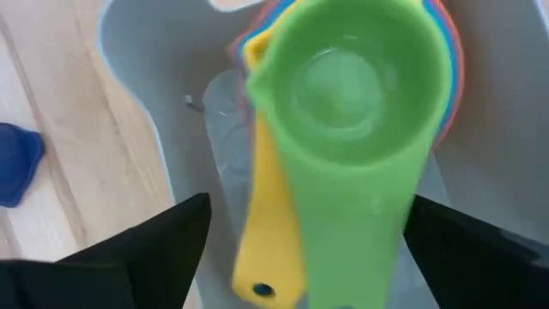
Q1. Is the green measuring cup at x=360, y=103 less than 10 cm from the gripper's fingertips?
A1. yes

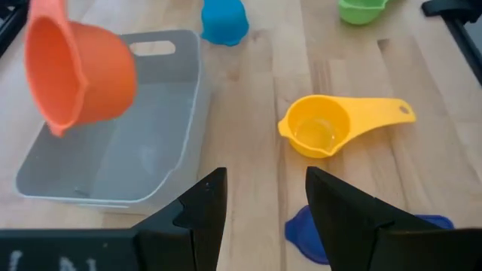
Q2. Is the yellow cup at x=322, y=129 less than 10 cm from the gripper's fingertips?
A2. no

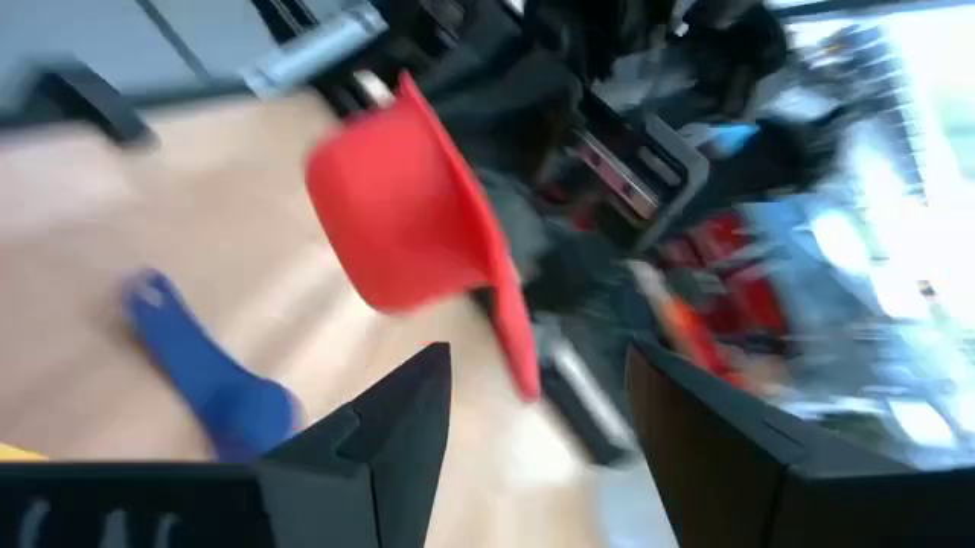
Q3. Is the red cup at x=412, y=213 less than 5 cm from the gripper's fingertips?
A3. no

